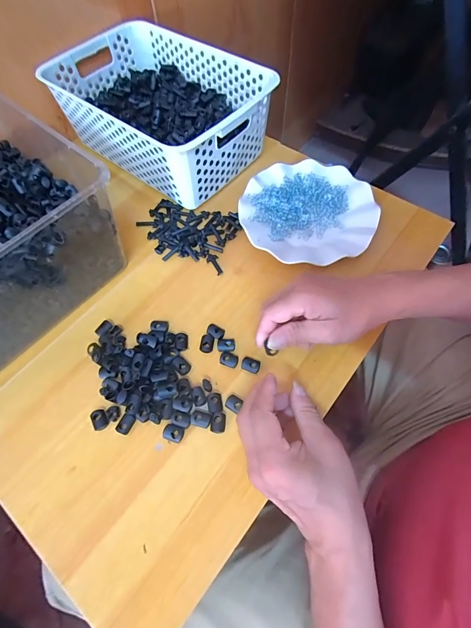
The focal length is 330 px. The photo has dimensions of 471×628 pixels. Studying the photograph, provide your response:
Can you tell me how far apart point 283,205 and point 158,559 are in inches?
16.84

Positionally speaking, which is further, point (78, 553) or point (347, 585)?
point (78, 553)

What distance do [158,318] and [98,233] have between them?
118 mm

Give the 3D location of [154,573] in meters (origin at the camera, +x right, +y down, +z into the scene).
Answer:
(-0.072, 0.229, 0.290)

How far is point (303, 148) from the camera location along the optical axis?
52.67 inches

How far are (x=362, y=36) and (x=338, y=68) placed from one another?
0.14 metres

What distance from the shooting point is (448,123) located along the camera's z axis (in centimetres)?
66.8

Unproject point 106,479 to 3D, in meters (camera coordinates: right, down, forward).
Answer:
(-0.129, 0.165, 0.327)

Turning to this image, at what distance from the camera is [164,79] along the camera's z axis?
543mm

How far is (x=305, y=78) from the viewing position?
1332mm

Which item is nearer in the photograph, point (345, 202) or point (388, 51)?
point (345, 202)

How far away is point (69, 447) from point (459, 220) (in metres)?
1.37

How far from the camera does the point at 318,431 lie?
0.28 meters

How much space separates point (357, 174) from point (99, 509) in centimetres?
129.7

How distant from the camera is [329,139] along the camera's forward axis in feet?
4.29

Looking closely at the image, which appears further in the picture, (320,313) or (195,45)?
(195,45)

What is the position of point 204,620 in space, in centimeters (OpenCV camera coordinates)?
(-2.9, 28.2, 30.2)

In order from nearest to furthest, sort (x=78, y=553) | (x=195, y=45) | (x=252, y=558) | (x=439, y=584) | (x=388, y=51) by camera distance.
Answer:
(x=439, y=584)
(x=78, y=553)
(x=252, y=558)
(x=195, y=45)
(x=388, y=51)

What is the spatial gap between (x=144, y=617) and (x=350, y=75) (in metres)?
1.68

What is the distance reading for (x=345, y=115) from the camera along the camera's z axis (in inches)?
52.96

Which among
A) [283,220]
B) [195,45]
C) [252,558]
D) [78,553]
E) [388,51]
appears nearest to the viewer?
[78,553]

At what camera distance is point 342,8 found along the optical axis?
3.389 ft

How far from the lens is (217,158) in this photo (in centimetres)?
43.9
